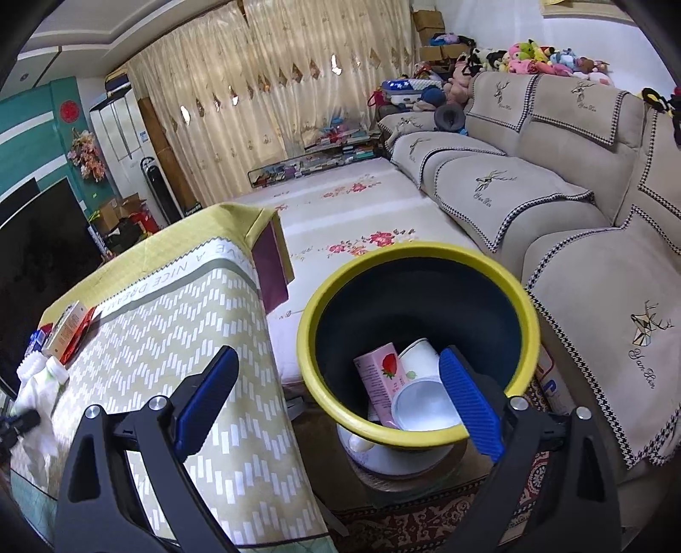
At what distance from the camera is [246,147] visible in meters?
2.487

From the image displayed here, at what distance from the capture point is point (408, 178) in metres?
1.731

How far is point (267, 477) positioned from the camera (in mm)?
131

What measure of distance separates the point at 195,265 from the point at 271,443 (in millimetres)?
247

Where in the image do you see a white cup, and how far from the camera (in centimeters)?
[422, 404], 28.6 centimeters

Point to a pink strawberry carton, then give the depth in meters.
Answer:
[379,379], 0.328 meters

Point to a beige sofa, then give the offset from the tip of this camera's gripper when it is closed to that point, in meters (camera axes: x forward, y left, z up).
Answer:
[553,204], offset (0.513, -0.740, 0.294)

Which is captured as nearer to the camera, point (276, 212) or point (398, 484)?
point (398, 484)

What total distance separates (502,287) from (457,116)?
1946mm

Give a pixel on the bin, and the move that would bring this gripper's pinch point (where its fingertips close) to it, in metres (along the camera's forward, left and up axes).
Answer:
[426,434], offset (0.026, -0.062, -0.074)

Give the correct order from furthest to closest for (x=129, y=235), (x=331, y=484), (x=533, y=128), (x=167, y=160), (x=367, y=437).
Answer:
(x=167, y=160), (x=129, y=235), (x=533, y=128), (x=331, y=484), (x=367, y=437)

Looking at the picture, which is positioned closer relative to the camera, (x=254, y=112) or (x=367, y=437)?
(x=367, y=437)

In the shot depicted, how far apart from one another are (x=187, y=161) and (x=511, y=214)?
3049 millimetres

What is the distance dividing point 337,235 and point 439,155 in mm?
711

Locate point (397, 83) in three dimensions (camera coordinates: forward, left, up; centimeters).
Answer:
(165.6, -48.7, 160.9)

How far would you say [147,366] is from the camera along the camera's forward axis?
0.639ft

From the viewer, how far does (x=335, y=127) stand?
95.57 inches

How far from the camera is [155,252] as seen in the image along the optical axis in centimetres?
36.8

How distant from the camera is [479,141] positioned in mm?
1378

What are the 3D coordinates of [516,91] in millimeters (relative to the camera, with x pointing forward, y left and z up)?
(984, -1076, 1140)

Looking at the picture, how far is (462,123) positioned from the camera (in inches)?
61.39
